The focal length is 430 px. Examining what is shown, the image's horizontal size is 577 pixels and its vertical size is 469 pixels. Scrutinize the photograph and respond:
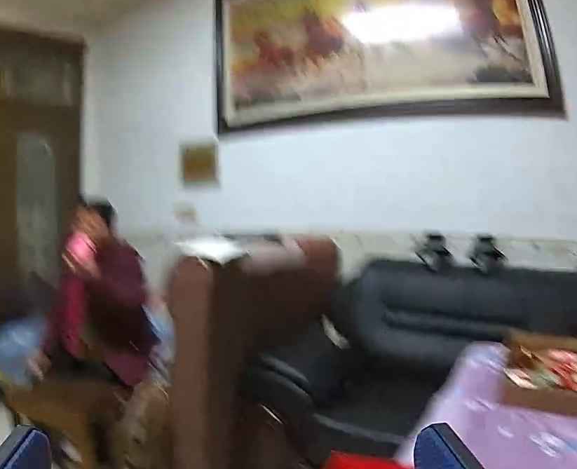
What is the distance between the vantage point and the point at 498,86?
1791mm

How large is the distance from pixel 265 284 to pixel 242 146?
3.784 feet

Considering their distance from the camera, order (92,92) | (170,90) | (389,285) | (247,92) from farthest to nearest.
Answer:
(92,92)
(170,90)
(247,92)
(389,285)

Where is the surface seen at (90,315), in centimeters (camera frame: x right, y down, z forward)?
(-77.6, 30.4, 155.2)

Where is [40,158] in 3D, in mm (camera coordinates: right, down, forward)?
(-1768, -617, 2753)

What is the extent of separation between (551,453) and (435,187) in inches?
65.48

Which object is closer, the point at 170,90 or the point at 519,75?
the point at 519,75

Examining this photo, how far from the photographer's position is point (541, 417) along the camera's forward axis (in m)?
0.505

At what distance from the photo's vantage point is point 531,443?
1.426 feet

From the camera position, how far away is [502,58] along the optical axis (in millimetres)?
1770

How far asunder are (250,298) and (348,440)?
58.6 cm

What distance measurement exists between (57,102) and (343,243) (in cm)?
239.2

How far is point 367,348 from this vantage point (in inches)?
67.44

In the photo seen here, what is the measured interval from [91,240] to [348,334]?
3.696 ft

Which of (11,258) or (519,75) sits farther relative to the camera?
(11,258)

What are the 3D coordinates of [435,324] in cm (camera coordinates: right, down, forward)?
(60.0, 34.6, 165.8)

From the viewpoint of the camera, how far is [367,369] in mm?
1675

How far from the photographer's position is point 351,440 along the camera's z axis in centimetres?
123.7

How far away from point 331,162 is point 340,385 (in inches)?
45.53

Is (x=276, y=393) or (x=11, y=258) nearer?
(x=276, y=393)

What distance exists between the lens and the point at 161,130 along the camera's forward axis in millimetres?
2768

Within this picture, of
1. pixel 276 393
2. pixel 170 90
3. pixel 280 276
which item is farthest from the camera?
pixel 170 90

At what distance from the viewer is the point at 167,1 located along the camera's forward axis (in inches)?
107.88
